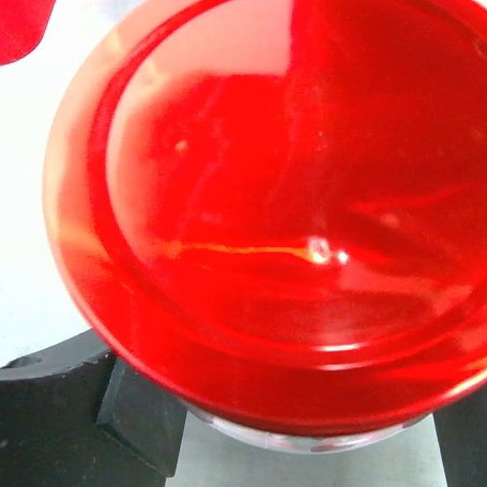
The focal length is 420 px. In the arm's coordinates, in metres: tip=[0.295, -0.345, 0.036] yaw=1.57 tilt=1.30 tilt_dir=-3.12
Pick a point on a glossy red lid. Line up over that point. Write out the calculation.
Glossy red lid: pixel (316, 177)
Spot straight below the gripper: (308, 284)
Gap right in the picture ≈ 0.009 m
Gap up in the picture ≈ -0.016 m (measured in the arm's xy plane; from this camera angle, the point appears above the landing spot)
Picture right, in the arm's axes = (cos(yaw), sin(yaw)) = (cos(1.57), sin(1.57)) = (0.001, 1.000)
Picture up, in the arm's axes = (-sin(yaw), cos(yaw)) = (-1.000, 0.001)
Move = gap right × picture right + gap up × picture up = 0.009 × (0.001, 1.000) + (-0.016) × (-1.000, 0.001) = (0.016, 0.009) m
Target = tip + move = (0.295, -0.345) + (0.016, 0.009) = (0.311, -0.336) m
Length of the move = √(0.016² + 0.009²) = 0.018 m
Lined up before the move (within 0.02 m)? 0.018 < 0.02, so yes
